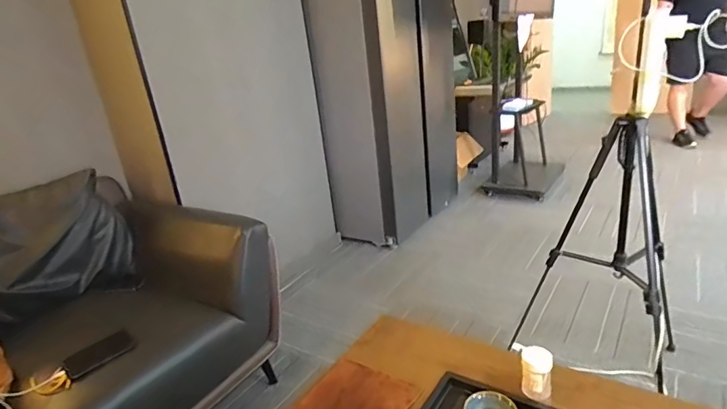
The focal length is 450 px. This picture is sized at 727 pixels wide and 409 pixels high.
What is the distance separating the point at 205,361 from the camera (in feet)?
4.206

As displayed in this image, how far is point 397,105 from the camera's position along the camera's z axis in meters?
2.346

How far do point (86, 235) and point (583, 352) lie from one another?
1.711 metres

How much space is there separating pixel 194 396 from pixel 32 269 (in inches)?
24.94

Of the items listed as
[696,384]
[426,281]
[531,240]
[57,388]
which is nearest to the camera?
[57,388]

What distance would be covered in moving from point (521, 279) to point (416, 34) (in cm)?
138.2

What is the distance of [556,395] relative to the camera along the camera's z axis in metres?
0.731

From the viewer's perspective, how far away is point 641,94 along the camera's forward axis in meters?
1.074

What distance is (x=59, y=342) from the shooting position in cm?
138.4

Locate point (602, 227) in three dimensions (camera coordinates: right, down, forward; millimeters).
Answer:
(1221, 116, 2294)

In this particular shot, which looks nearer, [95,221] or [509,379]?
[509,379]

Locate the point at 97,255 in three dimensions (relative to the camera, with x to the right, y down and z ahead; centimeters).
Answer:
(-87.0, 16.7, 146.5)

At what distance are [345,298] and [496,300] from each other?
0.678 m

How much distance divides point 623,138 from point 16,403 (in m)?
1.600

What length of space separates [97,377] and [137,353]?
0.329ft

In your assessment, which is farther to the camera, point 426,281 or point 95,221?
point 426,281

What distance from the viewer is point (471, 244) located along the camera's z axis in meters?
2.458

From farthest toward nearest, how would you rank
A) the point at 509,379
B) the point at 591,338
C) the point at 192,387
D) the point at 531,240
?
the point at 531,240
the point at 591,338
the point at 192,387
the point at 509,379

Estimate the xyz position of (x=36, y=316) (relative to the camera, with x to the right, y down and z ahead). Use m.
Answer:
(-0.995, 0.341, 1.364)

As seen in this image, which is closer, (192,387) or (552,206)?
(192,387)

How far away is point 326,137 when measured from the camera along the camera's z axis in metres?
2.468

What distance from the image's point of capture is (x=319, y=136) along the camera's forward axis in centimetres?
245.8

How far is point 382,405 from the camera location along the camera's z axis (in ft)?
2.459
